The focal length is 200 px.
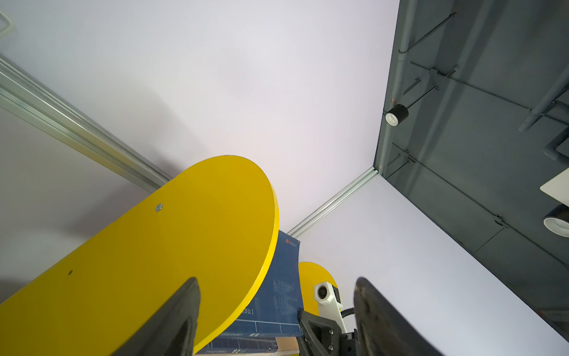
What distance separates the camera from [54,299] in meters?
0.237

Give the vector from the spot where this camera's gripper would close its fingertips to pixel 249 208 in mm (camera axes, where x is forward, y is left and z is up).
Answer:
(113, 30, 19)

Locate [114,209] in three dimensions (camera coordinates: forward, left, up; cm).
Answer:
(35.9, 29.6, -5.8)

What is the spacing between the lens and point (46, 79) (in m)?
0.215

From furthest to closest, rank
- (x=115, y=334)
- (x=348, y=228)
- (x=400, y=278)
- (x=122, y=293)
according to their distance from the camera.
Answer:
(x=348, y=228) > (x=400, y=278) > (x=122, y=293) > (x=115, y=334)

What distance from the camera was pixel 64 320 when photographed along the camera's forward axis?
0.214 m

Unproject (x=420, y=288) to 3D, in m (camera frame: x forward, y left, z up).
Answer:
(0.635, -0.451, -0.337)

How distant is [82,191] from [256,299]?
31.0cm

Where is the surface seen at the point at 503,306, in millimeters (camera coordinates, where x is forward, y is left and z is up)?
(562, -632, -344)

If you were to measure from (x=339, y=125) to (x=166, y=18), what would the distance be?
0.429m

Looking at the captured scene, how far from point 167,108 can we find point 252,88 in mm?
137

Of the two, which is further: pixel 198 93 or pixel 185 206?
pixel 198 93

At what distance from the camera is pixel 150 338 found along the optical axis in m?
0.060

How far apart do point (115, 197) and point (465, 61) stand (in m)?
3.050

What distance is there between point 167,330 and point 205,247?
14.1 centimetres

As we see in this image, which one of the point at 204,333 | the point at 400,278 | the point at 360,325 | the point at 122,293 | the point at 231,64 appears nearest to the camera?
the point at 360,325

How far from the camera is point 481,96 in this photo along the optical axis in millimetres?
2124

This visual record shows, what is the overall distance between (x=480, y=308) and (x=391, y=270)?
232 millimetres

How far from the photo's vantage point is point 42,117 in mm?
219

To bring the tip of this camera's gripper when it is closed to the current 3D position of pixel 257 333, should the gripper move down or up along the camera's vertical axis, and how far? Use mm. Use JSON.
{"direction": "down", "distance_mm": 108}

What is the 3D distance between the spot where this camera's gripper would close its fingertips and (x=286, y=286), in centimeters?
23.1

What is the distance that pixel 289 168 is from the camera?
548 mm

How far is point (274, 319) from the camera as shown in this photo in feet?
0.810

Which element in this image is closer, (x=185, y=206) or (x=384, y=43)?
(x=185, y=206)

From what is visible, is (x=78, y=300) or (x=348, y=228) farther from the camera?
(x=348, y=228)

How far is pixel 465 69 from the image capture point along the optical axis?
2.113m

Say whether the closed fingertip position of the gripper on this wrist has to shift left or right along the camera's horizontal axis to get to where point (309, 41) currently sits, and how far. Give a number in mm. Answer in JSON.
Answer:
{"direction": "right", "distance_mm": 53}
